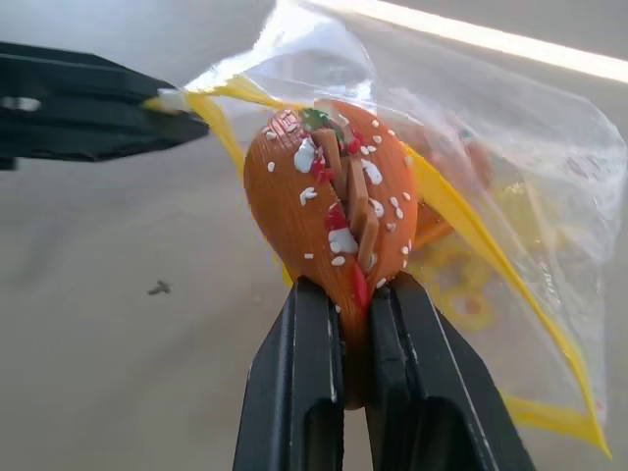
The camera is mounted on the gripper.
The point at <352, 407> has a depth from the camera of 7.2 centimeters.
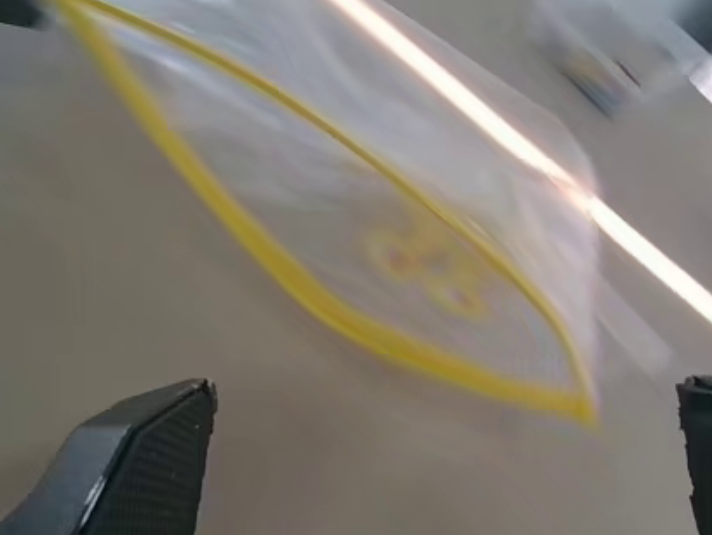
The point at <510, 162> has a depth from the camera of 32.9 centimeters.
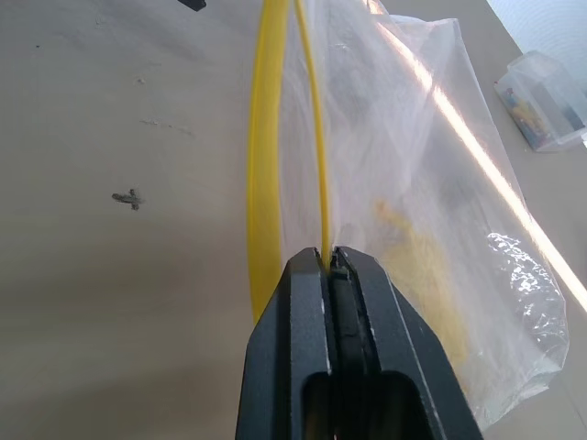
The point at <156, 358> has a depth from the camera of 10.4 centimeters.
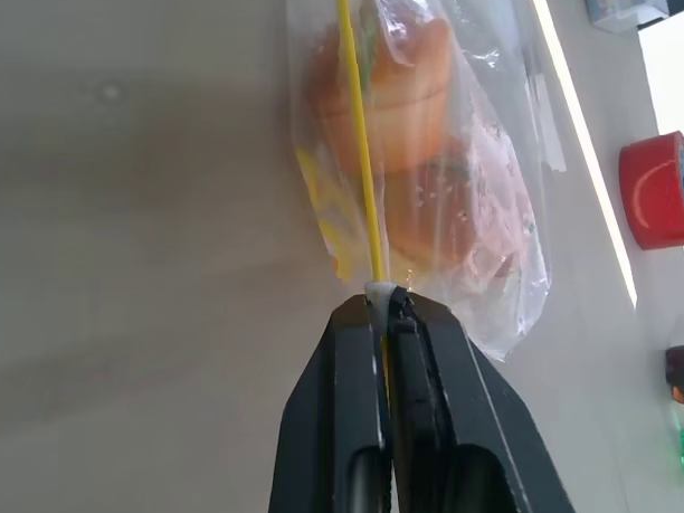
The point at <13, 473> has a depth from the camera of 8.6 centimeters.
